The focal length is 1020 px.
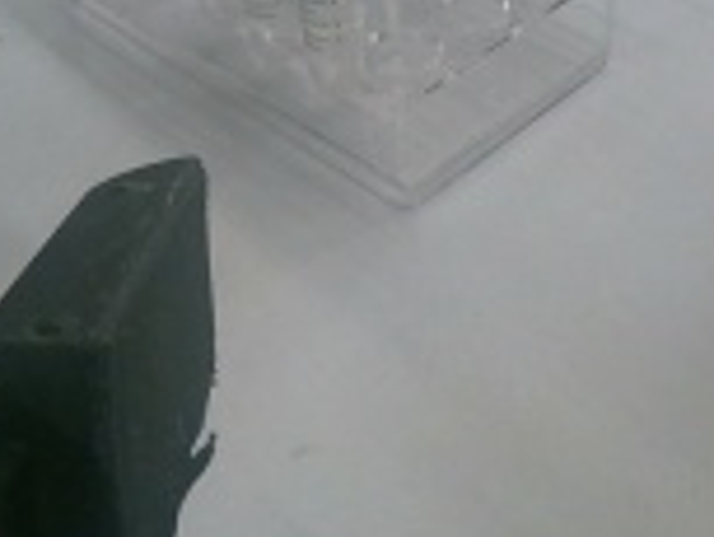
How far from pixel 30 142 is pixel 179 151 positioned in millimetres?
43

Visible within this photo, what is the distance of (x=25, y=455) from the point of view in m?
0.077

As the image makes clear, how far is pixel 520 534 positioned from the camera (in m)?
0.188

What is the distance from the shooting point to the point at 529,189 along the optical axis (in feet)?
0.820

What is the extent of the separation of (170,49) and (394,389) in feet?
0.473

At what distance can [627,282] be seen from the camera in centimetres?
22.7

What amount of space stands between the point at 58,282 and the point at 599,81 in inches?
8.72

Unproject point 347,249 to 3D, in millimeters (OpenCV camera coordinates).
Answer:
(-2, -4, 241)

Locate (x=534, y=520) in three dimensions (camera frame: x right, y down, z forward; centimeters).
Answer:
(3.3, 4.7, 18.9)

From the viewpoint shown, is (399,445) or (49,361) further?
(399,445)

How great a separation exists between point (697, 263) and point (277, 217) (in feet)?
0.329

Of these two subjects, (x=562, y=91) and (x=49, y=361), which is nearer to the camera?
(x=49, y=361)

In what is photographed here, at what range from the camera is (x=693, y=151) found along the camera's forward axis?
255 mm

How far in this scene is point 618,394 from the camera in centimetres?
20.7

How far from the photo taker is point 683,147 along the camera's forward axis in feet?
0.840

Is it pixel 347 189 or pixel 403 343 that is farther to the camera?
pixel 347 189

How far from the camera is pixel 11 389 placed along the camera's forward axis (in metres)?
0.076
